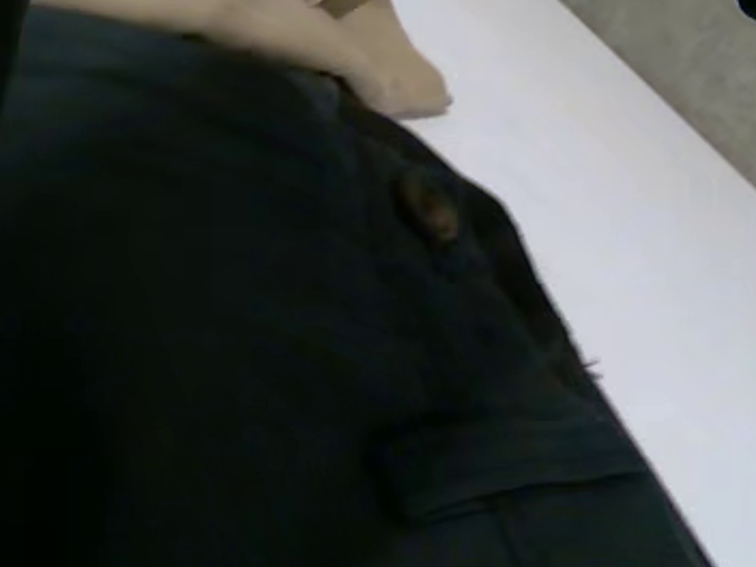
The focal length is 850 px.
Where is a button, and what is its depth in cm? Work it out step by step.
Location: (424, 202)
Edge pixels: (398, 178), (456, 236)
Apparent span = sqrt((456 - 398)^2 + (236 - 178)^2) = 82 px
Physical span: about 1.8 cm
Distance from the camera = focal length * physical span / apparent span = 850 * 1.8 / 82 = 18.7 cm
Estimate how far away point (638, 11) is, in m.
0.662
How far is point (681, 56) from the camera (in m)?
0.652
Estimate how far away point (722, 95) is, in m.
0.642
